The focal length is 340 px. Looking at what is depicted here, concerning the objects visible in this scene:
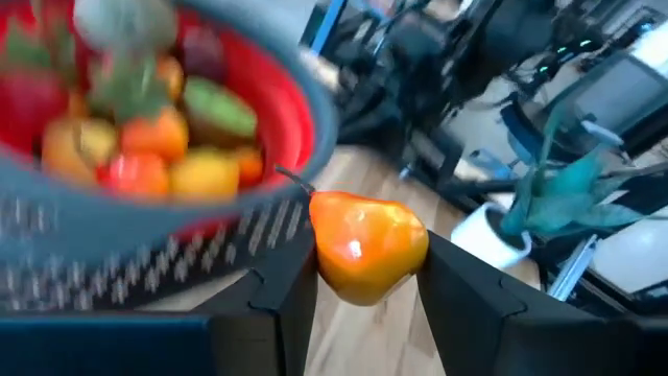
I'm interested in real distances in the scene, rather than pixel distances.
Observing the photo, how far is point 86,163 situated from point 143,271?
2.58 inches

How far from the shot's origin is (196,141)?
0.680 feet

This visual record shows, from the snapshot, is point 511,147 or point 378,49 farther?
point 511,147

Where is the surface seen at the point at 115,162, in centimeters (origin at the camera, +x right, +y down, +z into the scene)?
(-11.3, -1.4, 17.1)

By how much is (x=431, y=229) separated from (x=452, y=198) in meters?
0.105

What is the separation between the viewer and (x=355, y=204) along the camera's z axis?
9.2cm

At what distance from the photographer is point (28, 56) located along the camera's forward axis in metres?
0.167

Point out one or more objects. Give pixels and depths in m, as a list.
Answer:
- orange pear (367, 245): 0.083 m

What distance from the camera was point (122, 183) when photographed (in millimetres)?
165

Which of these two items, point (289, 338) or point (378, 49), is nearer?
point (289, 338)

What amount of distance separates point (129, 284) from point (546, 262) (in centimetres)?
68.0

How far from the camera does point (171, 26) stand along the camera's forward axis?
0.694ft

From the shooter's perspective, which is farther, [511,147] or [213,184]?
[511,147]

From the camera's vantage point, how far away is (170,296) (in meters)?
0.190

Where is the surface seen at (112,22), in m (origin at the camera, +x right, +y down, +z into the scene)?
(-0.121, -0.091, 0.180)

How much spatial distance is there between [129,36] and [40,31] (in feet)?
0.133

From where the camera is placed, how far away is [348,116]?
0.352 m

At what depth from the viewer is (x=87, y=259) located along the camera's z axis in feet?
0.379
